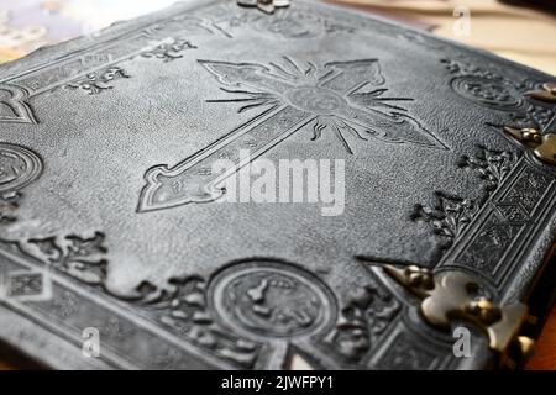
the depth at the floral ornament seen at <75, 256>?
That's 0.310 metres.
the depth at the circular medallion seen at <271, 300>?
That's 0.304 metres.
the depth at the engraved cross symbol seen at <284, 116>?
That's 0.411 metres.
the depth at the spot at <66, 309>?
That's 0.291 metres.
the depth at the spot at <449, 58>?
That's 0.497 metres.
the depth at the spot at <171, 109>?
That's 0.400 metres.
